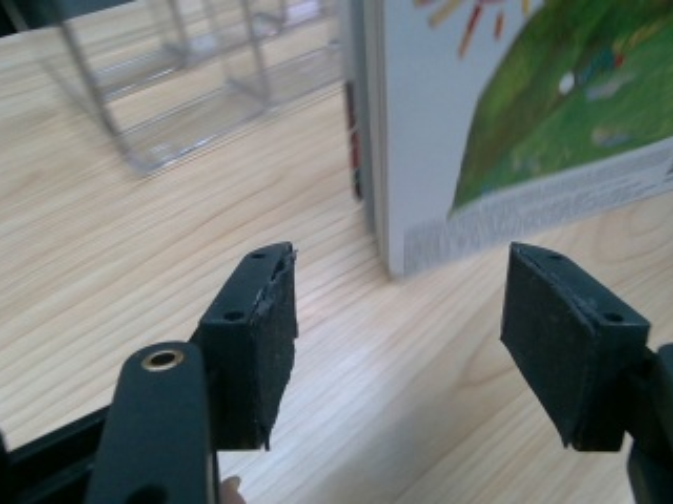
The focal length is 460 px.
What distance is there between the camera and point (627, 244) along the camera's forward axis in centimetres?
17.1

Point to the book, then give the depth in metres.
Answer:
(560,116), 0.147 metres

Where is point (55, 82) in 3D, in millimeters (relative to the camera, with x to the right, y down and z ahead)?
(-192, -116, 317)

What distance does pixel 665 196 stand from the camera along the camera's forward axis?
18.8 cm

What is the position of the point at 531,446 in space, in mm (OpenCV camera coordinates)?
(54, 54, 124)

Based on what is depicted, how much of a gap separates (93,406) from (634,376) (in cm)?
14.9

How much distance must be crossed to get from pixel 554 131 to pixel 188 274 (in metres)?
0.144

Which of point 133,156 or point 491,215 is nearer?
point 491,215

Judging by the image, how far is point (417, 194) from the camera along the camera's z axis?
0.483ft

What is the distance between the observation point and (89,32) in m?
0.382

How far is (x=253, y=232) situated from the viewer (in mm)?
196

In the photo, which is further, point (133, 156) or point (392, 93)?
point (133, 156)

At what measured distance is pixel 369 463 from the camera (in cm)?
12.6

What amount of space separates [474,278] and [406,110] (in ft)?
0.233

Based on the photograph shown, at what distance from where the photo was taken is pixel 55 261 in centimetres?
19.4

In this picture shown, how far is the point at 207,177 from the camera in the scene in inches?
8.88

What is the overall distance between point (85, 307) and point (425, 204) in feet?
0.434

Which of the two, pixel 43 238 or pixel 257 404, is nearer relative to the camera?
pixel 257 404
